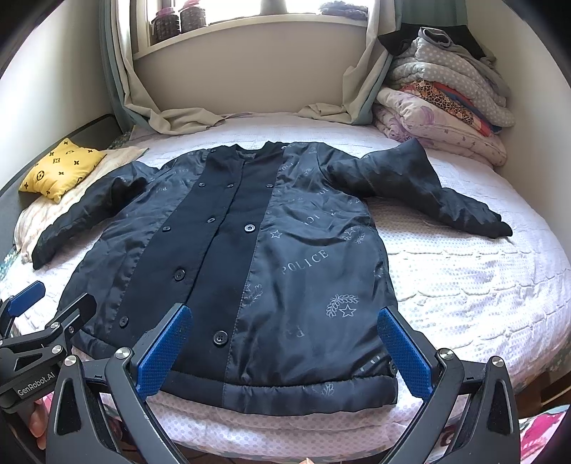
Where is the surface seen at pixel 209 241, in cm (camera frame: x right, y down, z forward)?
(-10.2, -0.4, 29.8)

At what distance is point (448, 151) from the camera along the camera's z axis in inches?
23.47

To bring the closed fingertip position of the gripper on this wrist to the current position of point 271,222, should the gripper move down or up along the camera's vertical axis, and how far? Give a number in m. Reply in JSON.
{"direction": "up", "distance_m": 0.068}

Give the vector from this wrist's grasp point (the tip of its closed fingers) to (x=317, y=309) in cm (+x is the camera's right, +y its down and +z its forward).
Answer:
(3.2, 2.5, 7.0)

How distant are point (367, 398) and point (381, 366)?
28 mm

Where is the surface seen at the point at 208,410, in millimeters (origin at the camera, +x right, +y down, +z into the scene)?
(-68, 153, 152)

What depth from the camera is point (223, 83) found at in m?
0.841

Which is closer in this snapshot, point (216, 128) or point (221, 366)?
point (221, 366)

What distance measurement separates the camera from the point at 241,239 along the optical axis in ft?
0.980

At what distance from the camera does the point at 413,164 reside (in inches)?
12.12

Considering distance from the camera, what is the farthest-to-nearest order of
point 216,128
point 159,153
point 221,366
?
point 216,128 > point 159,153 > point 221,366

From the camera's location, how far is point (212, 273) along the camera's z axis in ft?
0.828

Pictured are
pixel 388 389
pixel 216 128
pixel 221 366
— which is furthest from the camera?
pixel 216 128

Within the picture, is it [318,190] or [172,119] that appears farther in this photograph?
[172,119]

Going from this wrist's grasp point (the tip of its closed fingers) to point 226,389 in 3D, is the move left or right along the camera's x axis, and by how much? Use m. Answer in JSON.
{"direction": "left", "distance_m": 0.049}

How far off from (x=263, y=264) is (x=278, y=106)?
981mm

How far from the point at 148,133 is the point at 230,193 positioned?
92.2 centimetres

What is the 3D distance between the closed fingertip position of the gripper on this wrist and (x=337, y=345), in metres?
0.075

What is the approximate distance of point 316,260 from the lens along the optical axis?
24.6 centimetres

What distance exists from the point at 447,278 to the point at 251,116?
1.046 metres

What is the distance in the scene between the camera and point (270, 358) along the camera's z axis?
0.561 feet

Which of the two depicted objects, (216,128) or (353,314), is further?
(216,128)

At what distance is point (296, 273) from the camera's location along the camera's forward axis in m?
0.237

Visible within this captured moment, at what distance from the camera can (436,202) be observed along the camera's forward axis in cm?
29.3

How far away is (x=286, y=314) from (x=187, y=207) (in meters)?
0.289

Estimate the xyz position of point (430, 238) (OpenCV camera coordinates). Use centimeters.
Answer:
(23.4, -0.9, 28.9)

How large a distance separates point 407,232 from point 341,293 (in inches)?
7.12
